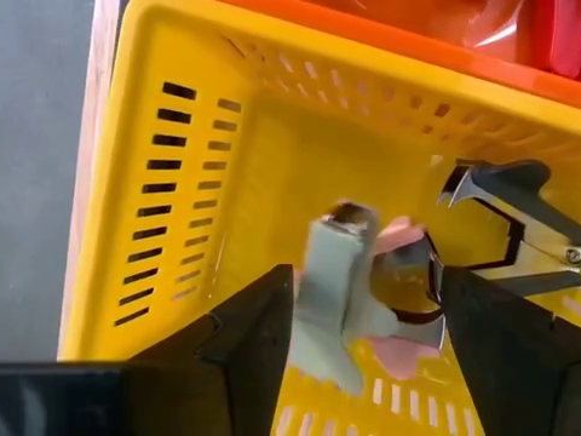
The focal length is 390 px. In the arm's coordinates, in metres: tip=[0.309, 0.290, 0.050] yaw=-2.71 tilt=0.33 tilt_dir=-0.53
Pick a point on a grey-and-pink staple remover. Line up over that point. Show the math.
Grey-and-pink staple remover: at (356, 297)
Spot straight below the gripper: (381, 278)
Error right in the picture ≈ -0.006 m
Error up in the picture ≈ -0.004 m
Picture right, in the arm's axes = (cos(yaw), sin(yaw)) = (cos(-2.71), sin(-2.71)) = (-0.908, -0.418)
Picture up, in the arm's axes = (-sin(yaw), cos(yaw)) = (0.418, -0.908)
Move = error right × picture right + error up × picture up = -0.006 × (-0.908, -0.418) + (-0.004) × (0.418, -0.908) = (0.004, 0.006) m
Goal = tip + move = (0.309, 0.290) + (0.004, 0.006) = (0.313, 0.296) m
Distance to move = √(0.004² + 0.006²) = 0.007 m
Lined up before moving (within 0.02 m)? 0.007 < 0.02, so yes
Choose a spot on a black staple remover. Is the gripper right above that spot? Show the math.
Black staple remover: at (519, 224)
Spot straight below the gripper: (381, 278)
Error right in the picture ≈ 0.043 m
Error up in the picture ≈ 0.017 m
Picture right, in the arm's axes = (cos(yaw), sin(yaw)) = (cos(-2.71), sin(-2.71)) = (-0.908, -0.418)
Picture up, in the arm's axes = (-sin(yaw), cos(yaw)) = (0.418, -0.908)
Move = error right × picture right + error up × picture up = 0.043 × (-0.908, -0.418) + 0.017 × (0.418, -0.908) = (-0.032, -0.033) m
Goal = tip + move = (0.309, 0.290) + (-0.032, -0.033) = (0.277, 0.257) m
Distance to move = √((-0.032)² + (-0.033)²) = 0.046 m
Lined up (within 0.02 m)? 0.046 ≥ 0.02, so no
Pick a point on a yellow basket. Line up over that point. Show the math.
Yellow basket: at (193, 182)
Spot straight below the gripper: (381, 278)
Error right in the picture ≈ -0.055 m
Error up in the picture ≈ 0.031 m
Picture right, in the arm's axes = (cos(yaw), sin(yaw)) = (cos(-2.71), sin(-2.71)) = (-0.908, -0.418)
Picture up, in the arm's axes = (-sin(yaw), cos(yaw)) = (0.418, -0.908)
Move = error right × picture right + error up × picture up = -0.055 × (-0.908, -0.418) + 0.031 × (0.418, -0.908) = (0.063, -0.005) m
Goal = tip + move = (0.309, 0.290) + (0.063, -0.005) = (0.372, 0.285) m
Distance to move = √(0.063² + (-0.005)²) = 0.063 m
Lined up before moving (within 0.02 m)? 0.063 ≥ 0.02, so no
